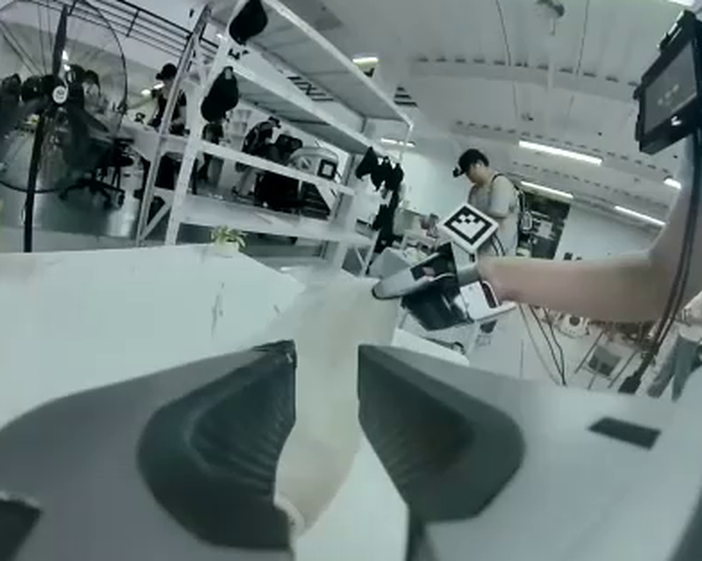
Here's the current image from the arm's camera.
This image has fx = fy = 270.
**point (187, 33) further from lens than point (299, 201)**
yes

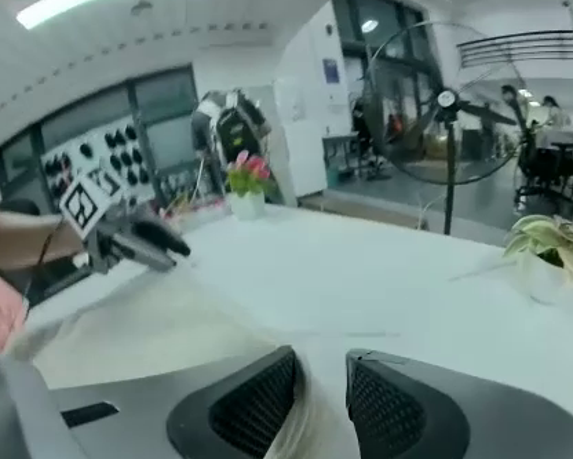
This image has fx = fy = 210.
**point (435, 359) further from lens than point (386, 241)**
no

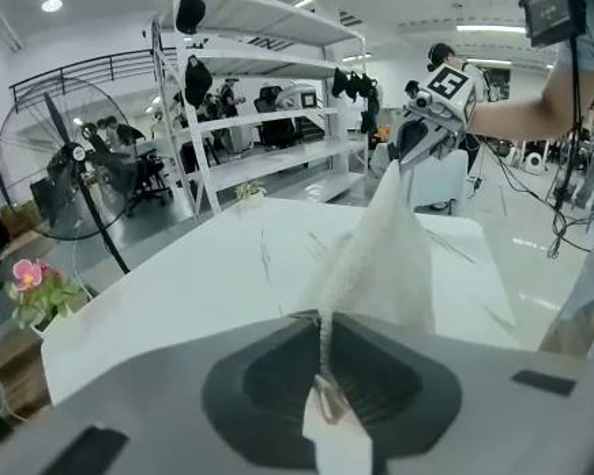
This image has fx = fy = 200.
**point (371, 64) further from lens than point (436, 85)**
yes

